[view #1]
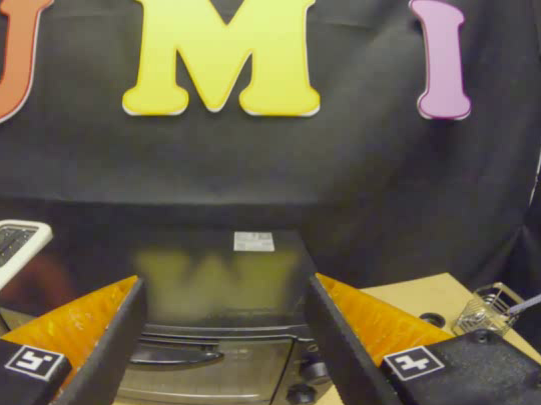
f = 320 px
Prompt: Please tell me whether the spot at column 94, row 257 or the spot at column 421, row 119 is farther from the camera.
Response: spot at column 421, row 119

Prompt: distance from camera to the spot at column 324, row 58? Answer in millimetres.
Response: 532

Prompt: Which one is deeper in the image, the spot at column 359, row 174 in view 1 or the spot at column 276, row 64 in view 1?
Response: spot at column 359, row 174 in view 1

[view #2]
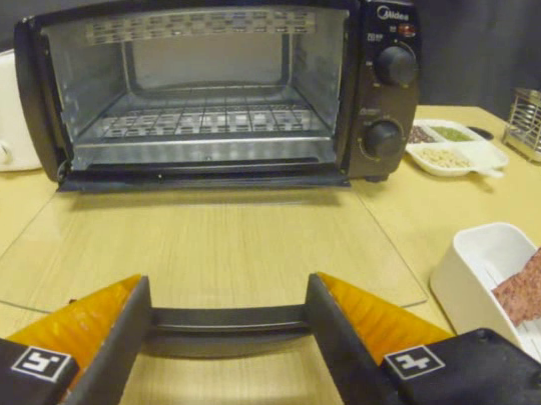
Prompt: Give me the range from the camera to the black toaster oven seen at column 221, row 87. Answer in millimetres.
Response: 438

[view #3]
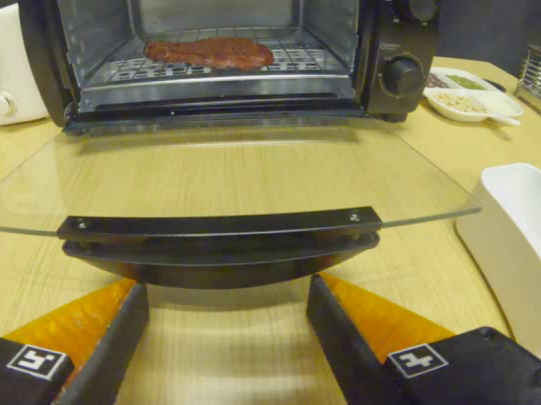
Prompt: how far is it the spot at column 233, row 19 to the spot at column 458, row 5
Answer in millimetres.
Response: 570

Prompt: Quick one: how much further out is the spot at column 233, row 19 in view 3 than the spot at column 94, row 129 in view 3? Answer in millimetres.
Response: 144

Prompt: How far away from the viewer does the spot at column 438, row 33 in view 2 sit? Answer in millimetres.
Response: 571

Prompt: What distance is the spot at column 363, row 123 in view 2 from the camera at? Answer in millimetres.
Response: 263

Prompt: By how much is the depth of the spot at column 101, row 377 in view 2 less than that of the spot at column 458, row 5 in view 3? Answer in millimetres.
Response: 441

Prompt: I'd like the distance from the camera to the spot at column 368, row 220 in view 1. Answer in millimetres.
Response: 656

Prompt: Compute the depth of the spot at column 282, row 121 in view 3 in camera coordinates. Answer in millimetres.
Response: 267

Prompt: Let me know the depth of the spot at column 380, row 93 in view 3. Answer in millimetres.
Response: 257

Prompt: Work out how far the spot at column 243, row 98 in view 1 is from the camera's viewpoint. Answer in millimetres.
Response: 528

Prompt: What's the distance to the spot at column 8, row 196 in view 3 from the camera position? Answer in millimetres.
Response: 204

